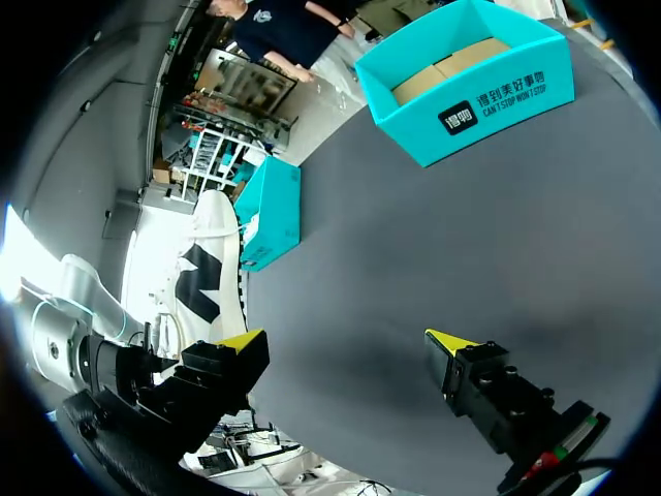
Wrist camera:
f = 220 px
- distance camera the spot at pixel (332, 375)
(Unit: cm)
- Along the camera's viewing axis, the spot at pixel (332, 375) is 45.0 cm out.
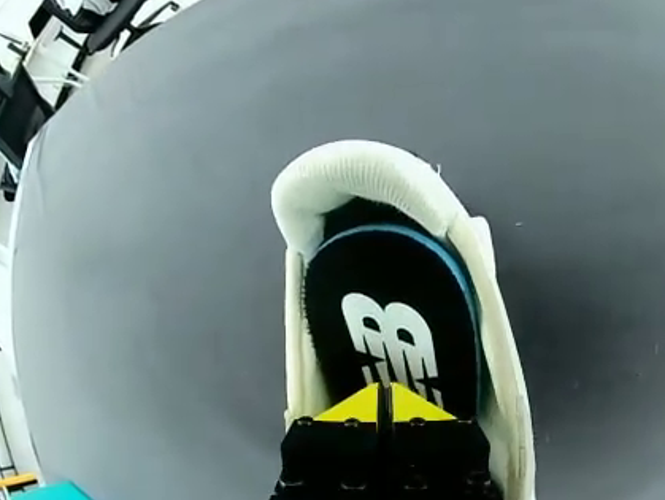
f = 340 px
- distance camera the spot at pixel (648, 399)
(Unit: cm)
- Along the camera's viewing axis, the spot at pixel (648, 399) is 11.9 cm out.
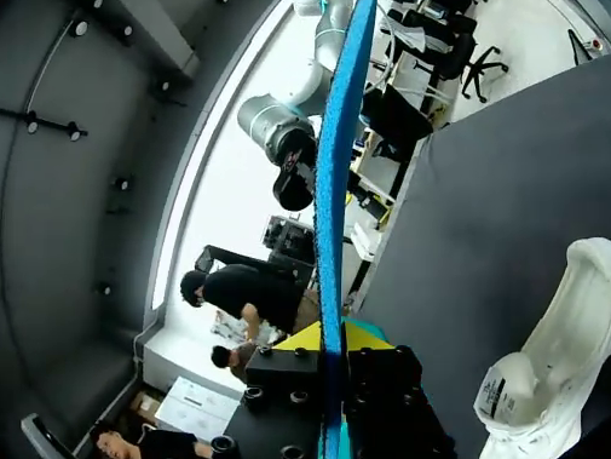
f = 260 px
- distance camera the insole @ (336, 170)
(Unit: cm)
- Along the camera's viewing axis, the insole @ (336, 170) is 7.4 cm out.
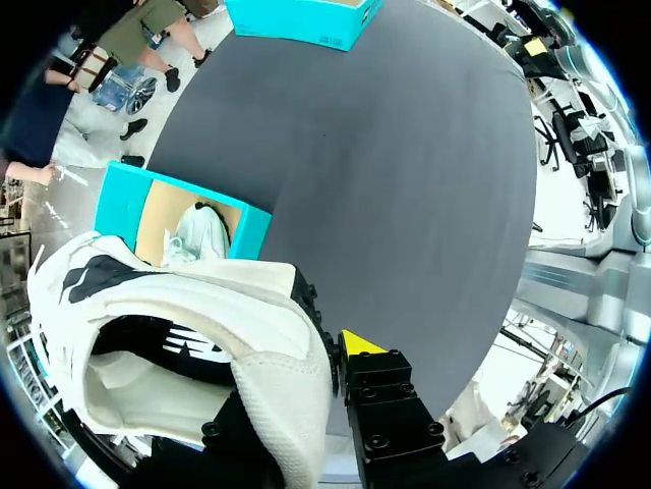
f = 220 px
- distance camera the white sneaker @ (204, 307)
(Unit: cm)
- Along the camera's viewing axis, the white sneaker @ (204, 307) is 6.9 cm out.
